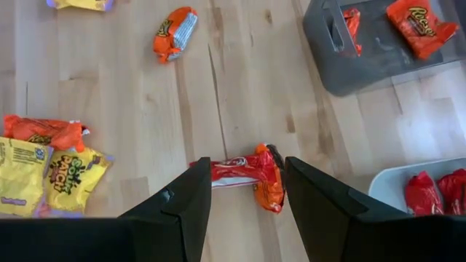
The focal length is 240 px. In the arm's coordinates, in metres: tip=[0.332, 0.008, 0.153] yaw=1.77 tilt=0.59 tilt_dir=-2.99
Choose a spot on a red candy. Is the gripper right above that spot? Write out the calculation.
Red candy: pixel (244, 171)
Spot straight below the gripper: (237, 177)
Error right in the image ≈ 0.007 m
Error up in the image ≈ 0.006 m
Image right, in the arm's axes = (cos(yaw), sin(yaw)) = (cos(1.77), sin(1.77)) = (-0.198, 0.980)
Image up, in the arm's axes = (-sin(yaw), cos(yaw)) = (-0.980, -0.198)
Move = error right × image right + error up × image up = 0.007 × (-0.198, 0.980) + 0.006 × (-0.980, -0.198) = (-0.007, 0.006) m
Target = tip + move = (0.332, 0.008) + (-0.007, 0.006) = (0.325, 0.014) m
Length of the move = √((-0.007)² + 0.006²) = 0.009 m
Lined up (within 0.02 m)? 0.009 < 0.02, so yes
